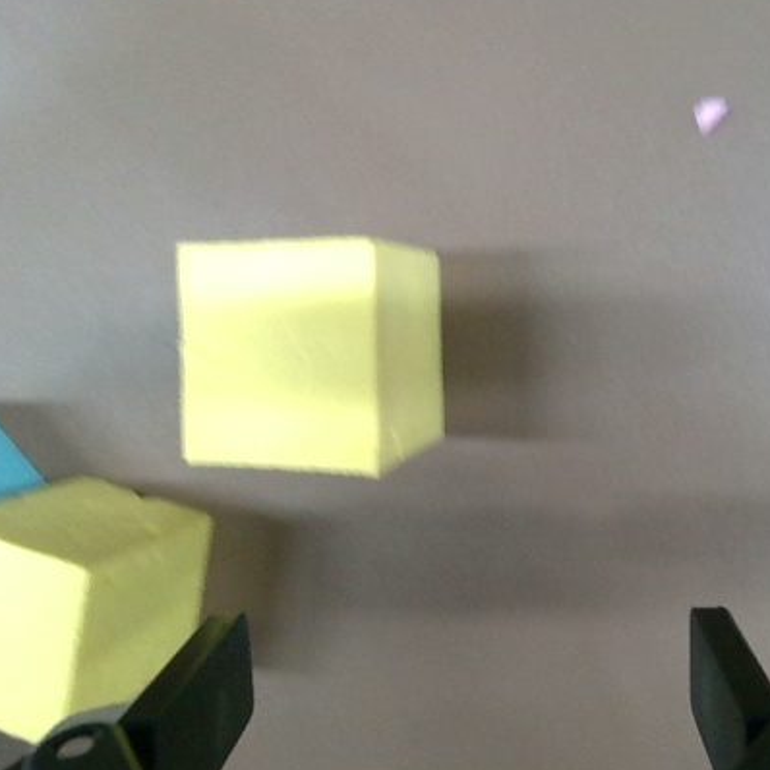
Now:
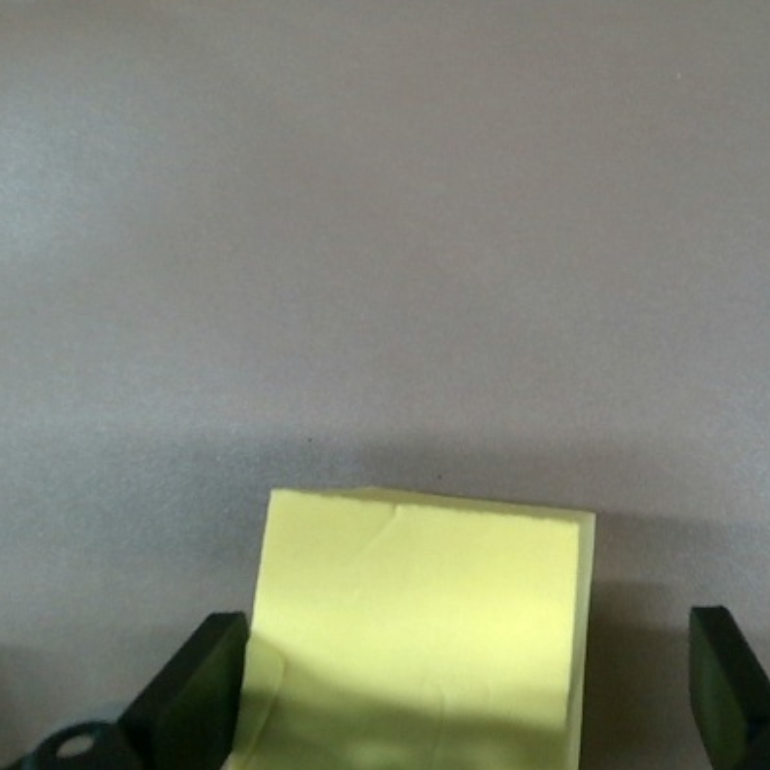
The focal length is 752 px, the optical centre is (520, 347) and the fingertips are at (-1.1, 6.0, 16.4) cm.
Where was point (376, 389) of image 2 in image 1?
[267, 184]
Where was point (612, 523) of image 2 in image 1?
[453, 257]
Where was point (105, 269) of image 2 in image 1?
[58, 117]
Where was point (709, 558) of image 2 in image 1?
[532, 277]
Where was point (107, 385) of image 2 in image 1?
[83, 212]
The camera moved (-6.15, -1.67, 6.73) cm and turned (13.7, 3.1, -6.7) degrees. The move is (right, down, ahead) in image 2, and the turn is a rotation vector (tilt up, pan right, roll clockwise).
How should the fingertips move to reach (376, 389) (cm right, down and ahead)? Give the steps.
Same point in image 1: (267, 184)
Lens distortion: small
Without the rotation = (267, 184) rotated by (-13.7, -3.1, 6.7) degrees = (239, 334)
Parallax in x = 239 - 376 = -137 px
Pixels from centre = 239 - 520 = -281 px
Depth = (focal length · move right - pixels from centre · move ahead) / parallax = (752 · (-6.15) - (-281) · 6.73) / (-137) = (-4624.8 - (-1891.13)) / (-137) = -2733.67 / (-137) = 20.0 cm
Right of the camera = (x - centre x) · depth / focal length = (376 - 520) · 20.0 / 752 = -3.8 cm
Down from the camera = (y - centre y) · depth / focal length = (389 - 347) · 20.0 / 752 = 1.1 cm
Offset = (right, down, depth) - fingertips = (-3.8, 1.1, 20.0) - (-1.1, 6.0, 16.4) = (-2.7, -4.9, 3.6) cm
If I closed now, would that point be between the fingertips? no
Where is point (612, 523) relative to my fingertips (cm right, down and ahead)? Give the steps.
Same point in image 1: (453, 257)
Lens distortion: small
Without the rotation = (453, 257) rotated by (-13.7, -3.1, 6.7) degrees = (412, 428)
Parallax in x = 412 - 612 = -200 px
Pixels from centre = 412 - 520 = -108 px
Depth = (focal length · move right - pixels from centre · move ahead) / parallax = (752 · (-6.15) - (-108) · 6.73) / (-200) = (-4624.8 - (-726.84)) / (-200) = -3897.96 / (-200) = 19.5 cm
Right of the camera = (x - centre x) · depth / focal length = (612 - 520) · 19.5 / 752 = 2.4 cm
Down from the camera = (y - centre y) · depth / focal length = (523 - 347) · 19.5 / 752 = 4.6 cm
Offset = (right, down, depth) - fingertips = (2.4, 4.6, 19.5) - (-1.1, 6.0, 16.4) = (3.5, -1.4, 3.1) cm
If I closed now, would that point be between the fingertips? no
